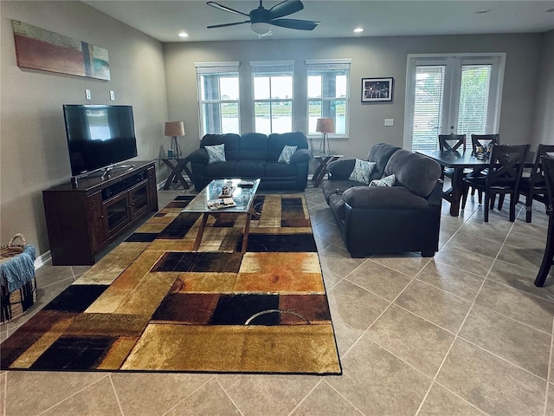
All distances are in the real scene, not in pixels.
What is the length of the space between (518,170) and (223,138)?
187 inches

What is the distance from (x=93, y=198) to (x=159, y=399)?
7.37ft

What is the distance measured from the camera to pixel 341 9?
4812 millimetres

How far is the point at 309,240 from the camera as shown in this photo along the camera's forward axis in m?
3.93

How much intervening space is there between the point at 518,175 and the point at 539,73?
3489 millimetres

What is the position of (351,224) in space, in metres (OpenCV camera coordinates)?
(0.72, 0.15, 3.44)

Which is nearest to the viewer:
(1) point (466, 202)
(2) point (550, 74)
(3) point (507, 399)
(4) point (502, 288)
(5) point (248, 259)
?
(3) point (507, 399)

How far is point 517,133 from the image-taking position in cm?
693

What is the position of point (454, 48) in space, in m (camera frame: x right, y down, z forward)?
(3.28, -2.94, 6.63)

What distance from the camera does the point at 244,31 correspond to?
19.9 feet

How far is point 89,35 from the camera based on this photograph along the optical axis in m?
4.39

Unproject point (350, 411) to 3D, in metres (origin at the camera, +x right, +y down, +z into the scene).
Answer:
(0.35, 0.97, 1.72)

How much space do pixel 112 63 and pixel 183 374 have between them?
4.55 meters

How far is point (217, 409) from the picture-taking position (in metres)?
1.75

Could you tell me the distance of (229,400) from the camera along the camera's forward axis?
1.79 metres

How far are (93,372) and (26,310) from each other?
1028mm

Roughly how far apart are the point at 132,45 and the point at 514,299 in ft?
19.4

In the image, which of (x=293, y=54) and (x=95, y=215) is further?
(x=293, y=54)

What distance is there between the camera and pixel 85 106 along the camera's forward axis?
3.67m

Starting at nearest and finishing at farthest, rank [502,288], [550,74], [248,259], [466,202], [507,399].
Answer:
[507,399], [502,288], [248,259], [466,202], [550,74]

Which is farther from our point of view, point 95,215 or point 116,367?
point 95,215

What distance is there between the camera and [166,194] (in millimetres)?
6332

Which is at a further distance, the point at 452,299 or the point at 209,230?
the point at 209,230
